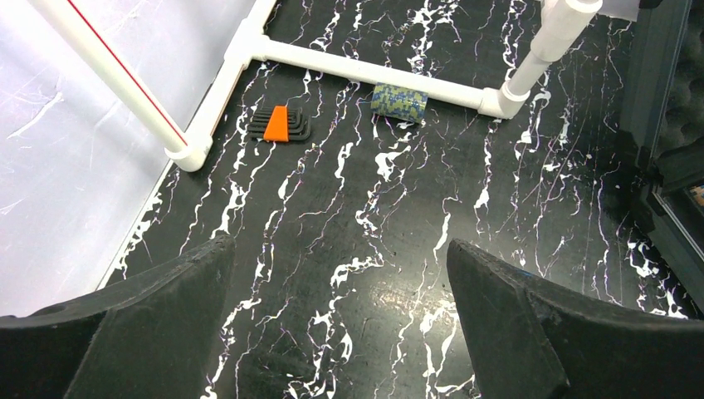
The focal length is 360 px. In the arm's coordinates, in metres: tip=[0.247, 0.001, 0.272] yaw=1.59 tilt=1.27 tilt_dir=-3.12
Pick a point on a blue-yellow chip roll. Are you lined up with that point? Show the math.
Blue-yellow chip roll: pixel (397, 101)
Going straight down, the gripper lands at: (343, 311)
Offset right in the image ≈ 0.067 m
Offset up in the image ≈ 0.245 m
Image right, in the arm's axes = (cos(yaw), sin(yaw)) = (cos(1.59), sin(1.59)) = (-0.019, 1.000)
Image up, in the arm's axes = (-sin(yaw), cos(yaw)) = (-1.000, -0.019)
Move = offset right × image right + offset up × image up = 0.067 × (-0.019, 1.000) + 0.245 × (-1.000, -0.019) = (-0.246, 0.062) m
New position = tip + move = (0.247, 0.001) + (-0.246, 0.062) = (0.001, 0.063) m
Length of the move = √((-0.246)² + 0.062²) = 0.254 m
Lined up (within 0.02 m)? 0.254 ≥ 0.02, so no
